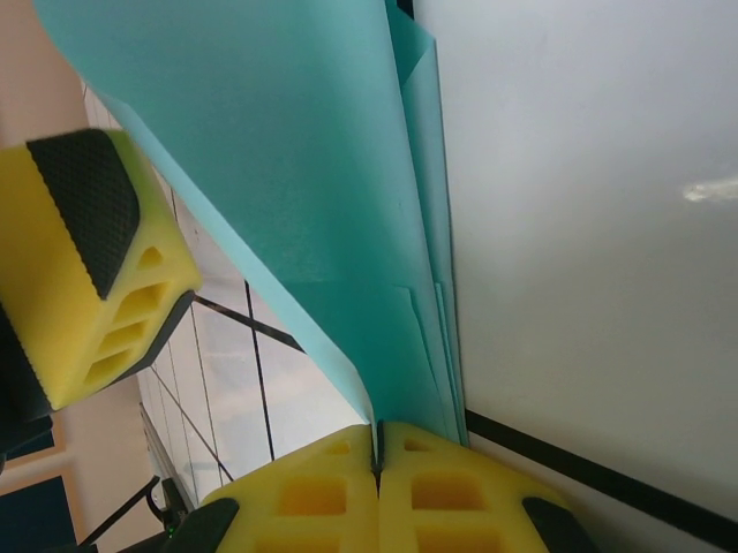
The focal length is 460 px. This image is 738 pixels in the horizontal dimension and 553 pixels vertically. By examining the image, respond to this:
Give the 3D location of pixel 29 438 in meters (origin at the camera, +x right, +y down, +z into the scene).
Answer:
(-0.082, 0.038, 0.110)

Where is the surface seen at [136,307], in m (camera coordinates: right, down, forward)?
(-0.045, 0.005, 0.088)

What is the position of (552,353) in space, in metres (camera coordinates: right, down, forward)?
(0.026, 0.010, 0.064)

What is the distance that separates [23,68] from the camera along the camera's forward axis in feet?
1.817

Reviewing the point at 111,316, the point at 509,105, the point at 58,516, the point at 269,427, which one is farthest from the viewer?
the point at 58,516

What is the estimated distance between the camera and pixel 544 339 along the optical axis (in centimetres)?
6.4

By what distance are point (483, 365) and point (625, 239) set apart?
3.1 cm

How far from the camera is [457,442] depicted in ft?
0.267

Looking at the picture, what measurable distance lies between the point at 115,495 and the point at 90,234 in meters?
0.745

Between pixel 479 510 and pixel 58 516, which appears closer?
pixel 479 510

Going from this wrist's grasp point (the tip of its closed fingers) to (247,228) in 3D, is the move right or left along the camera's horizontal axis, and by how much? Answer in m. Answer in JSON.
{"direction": "left", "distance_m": 0.022}

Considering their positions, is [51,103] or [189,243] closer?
[189,243]

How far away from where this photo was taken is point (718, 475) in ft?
0.161

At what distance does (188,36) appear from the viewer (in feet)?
0.227

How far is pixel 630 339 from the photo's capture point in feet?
0.178

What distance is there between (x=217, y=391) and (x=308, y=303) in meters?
0.177

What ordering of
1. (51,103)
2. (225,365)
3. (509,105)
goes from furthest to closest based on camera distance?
1. (51,103)
2. (225,365)
3. (509,105)

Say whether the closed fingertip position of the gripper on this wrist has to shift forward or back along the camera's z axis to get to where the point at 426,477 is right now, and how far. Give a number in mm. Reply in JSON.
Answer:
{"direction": "back", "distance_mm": 23}

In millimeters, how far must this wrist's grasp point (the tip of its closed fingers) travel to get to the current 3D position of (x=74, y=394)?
66

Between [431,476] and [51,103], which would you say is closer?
[431,476]

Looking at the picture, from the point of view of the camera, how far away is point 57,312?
8.4cm

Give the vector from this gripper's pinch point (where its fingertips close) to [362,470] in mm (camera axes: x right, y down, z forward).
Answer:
(-3, -5, -22)

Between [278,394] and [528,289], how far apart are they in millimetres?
116

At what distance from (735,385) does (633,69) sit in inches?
1.37

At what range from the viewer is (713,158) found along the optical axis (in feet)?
0.146

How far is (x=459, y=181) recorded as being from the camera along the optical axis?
7.2 centimetres

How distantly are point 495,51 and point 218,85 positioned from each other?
0.138 feet
